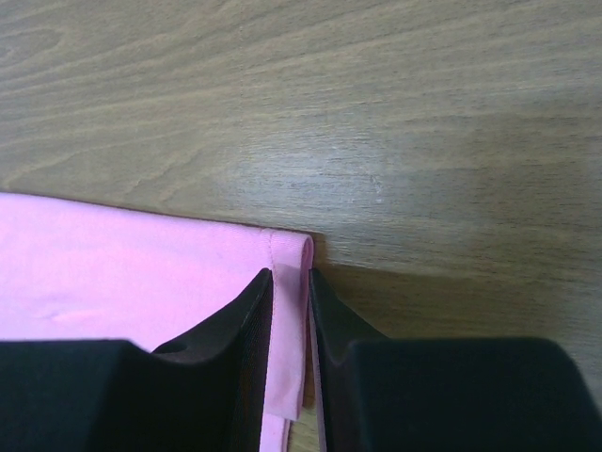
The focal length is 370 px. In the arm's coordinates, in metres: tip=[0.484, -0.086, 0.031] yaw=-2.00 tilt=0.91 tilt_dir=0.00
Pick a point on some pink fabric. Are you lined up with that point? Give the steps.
Pink fabric: pixel (88, 270)
Spot straight below the gripper: (296, 274)
Error right in the image ≈ -0.157 m
Error up in the image ≈ -0.012 m
Image right, in the arm's axes = (cos(yaw), sin(yaw)) = (cos(-2.00), sin(-2.00)) = (-0.416, -0.909)
Image up, in the arm's axes = (-sin(yaw), cos(yaw)) = (0.909, -0.416)
Move = error right × image right + error up × image up = -0.157 × (-0.416, -0.909) + (-0.012) × (0.909, -0.416) = (0.054, 0.148) m
Goal = tip + move = (0.484, -0.086) + (0.054, 0.148) = (0.538, 0.062) m
Length of the move = √(0.054² + 0.148²) = 0.158 m
Lined up (within 0.02 m)? 0.158 ≥ 0.02, so no
